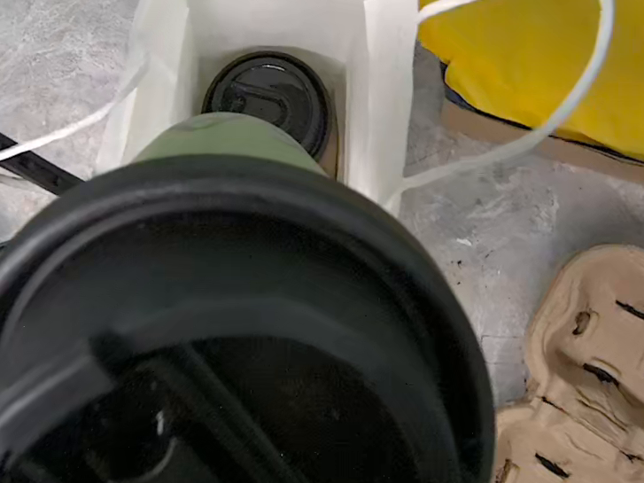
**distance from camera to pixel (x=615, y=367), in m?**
0.455 meters

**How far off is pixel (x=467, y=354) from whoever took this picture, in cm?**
9.4 centimeters

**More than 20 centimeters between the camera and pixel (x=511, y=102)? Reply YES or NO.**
YES

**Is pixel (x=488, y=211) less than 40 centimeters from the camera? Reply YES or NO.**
NO

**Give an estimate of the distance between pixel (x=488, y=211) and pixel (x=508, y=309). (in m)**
0.072 meters

